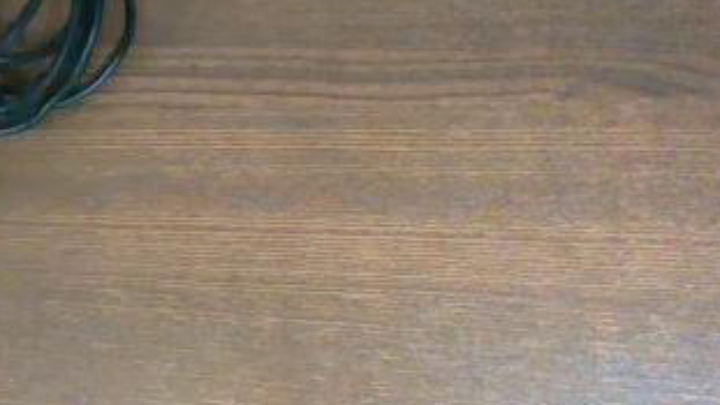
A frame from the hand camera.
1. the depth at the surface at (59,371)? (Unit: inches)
15.1
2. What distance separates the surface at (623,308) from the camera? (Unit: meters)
0.383
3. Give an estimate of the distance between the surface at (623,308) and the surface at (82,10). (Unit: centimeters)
32.3
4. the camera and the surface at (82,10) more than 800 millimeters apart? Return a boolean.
false
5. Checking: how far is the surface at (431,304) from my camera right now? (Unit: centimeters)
38.5
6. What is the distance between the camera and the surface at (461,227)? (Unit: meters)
0.392
